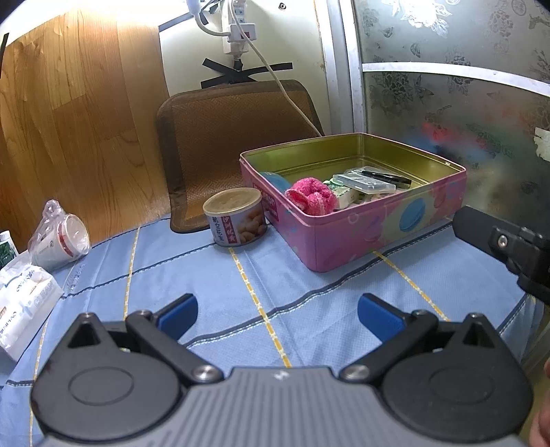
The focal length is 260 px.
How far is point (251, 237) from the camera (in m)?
0.35
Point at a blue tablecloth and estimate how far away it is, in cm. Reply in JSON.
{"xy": [206, 275], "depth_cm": 31.0}
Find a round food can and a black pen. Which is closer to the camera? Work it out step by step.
Round food can: pixel (235, 217), depth ≈ 33.3 cm
Black pen: pixel (384, 176), depth ≈ 38.0 cm
Comparison: 33.3 < 38.0
Answer: round food can
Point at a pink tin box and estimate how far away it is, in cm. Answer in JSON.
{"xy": [371, 237], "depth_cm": 28.6}
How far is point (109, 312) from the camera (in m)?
0.27
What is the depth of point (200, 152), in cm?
51.1
